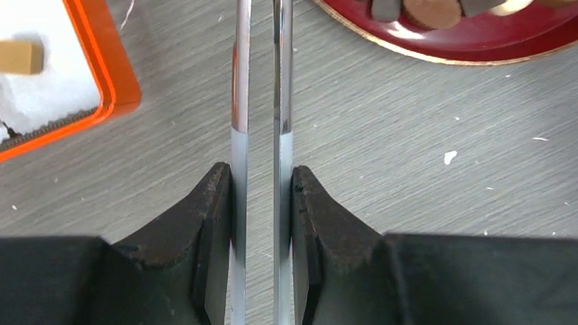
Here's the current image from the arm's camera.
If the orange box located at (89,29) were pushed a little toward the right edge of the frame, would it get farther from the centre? no
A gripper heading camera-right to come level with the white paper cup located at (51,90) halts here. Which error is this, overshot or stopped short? overshot
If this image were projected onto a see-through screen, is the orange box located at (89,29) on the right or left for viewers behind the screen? right
